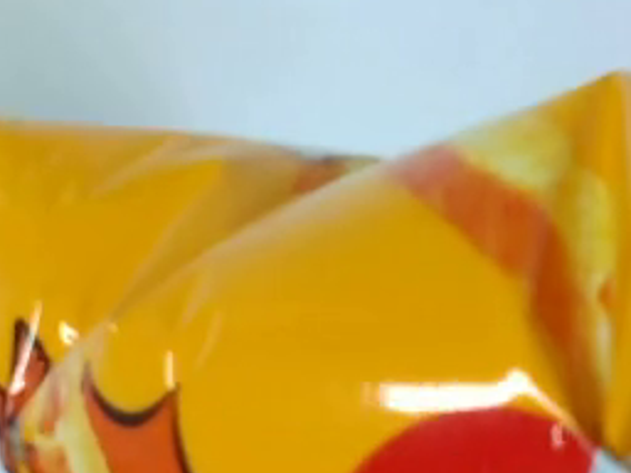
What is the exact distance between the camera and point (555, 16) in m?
0.575

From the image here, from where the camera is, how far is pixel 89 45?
79.8cm

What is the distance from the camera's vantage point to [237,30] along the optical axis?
710mm

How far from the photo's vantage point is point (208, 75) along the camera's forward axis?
0.751 meters
